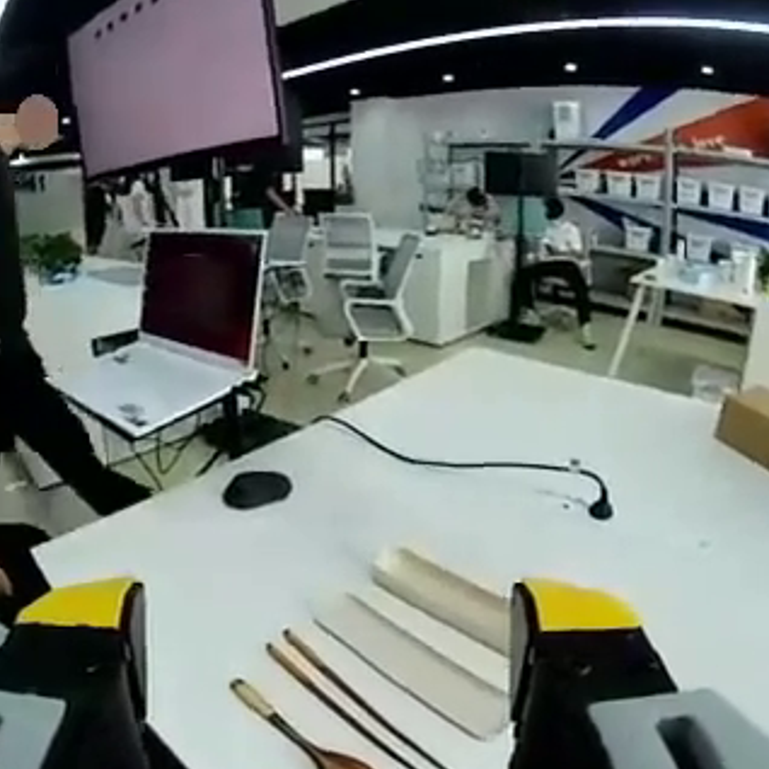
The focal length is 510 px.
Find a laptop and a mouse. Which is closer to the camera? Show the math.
Laptop: pixel (165, 347), depth ≈ 102.2 cm
Mouse: pixel (259, 489), depth ≈ 72.5 cm
Depths: 72.5 < 102.2
Answer: mouse
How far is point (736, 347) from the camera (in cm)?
354.9
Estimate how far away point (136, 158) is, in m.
0.873
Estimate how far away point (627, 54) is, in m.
4.300
